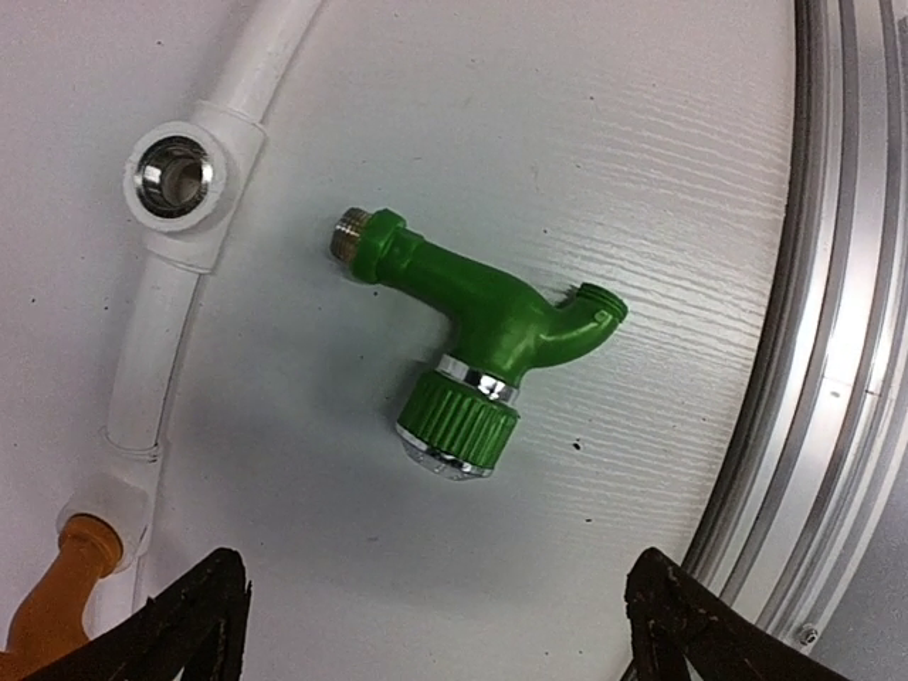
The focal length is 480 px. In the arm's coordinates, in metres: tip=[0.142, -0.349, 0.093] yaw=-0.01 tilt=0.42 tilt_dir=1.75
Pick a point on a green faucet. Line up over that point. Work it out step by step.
Green faucet: pixel (458, 417)
Where the gripper would land: (460, 480)
Error right in the image ≈ -0.001 m
Error up in the image ≈ 0.022 m
Image right, in the arm's axes = (cos(yaw), sin(yaw)) = (cos(-0.01), sin(-0.01)) = (1.000, -0.010)
Image up, in the arm's axes = (-sin(yaw), cos(yaw)) = (0.010, 1.000)
Move = error right × image right + error up × image up = -0.001 × (1.000, -0.010) + 0.022 × (0.010, 1.000) = (-0.001, 0.022) m
New position = tip + move = (0.142, -0.349) + (-0.001, 0.022) = (0.141, -0.327) m
Length of the move = √((-0.001)² + 0.022²) = 0.022 m
Lined up already (within 0.02 m)? 0.022 ≥ 0.02, so no
